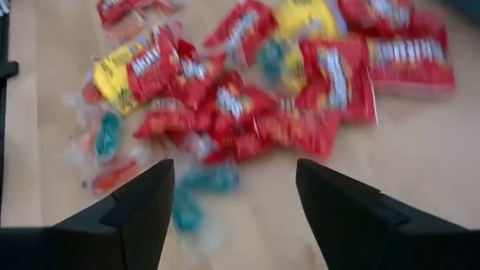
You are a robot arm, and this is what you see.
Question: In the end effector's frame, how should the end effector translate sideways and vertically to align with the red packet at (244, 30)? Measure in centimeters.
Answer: 3 cm to the right, 4 cm up

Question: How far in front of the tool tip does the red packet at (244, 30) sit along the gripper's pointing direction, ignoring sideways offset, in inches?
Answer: 9 in

